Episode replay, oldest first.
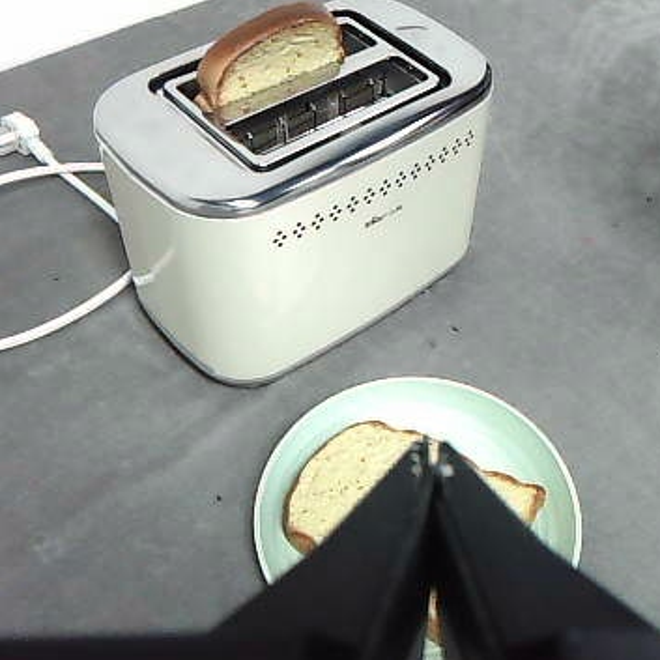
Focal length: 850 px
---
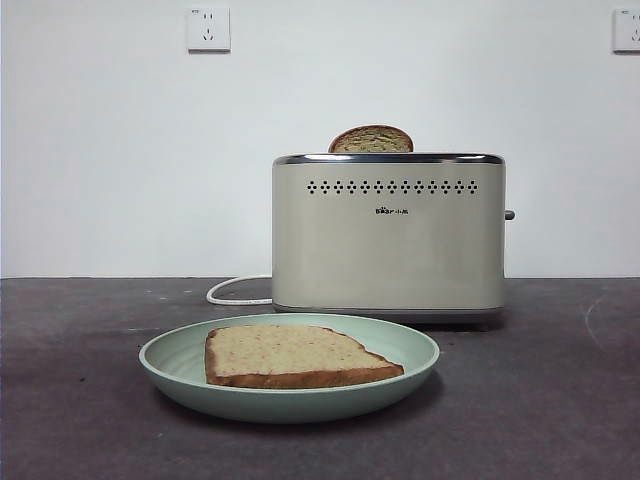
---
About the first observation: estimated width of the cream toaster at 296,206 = 0.271 m
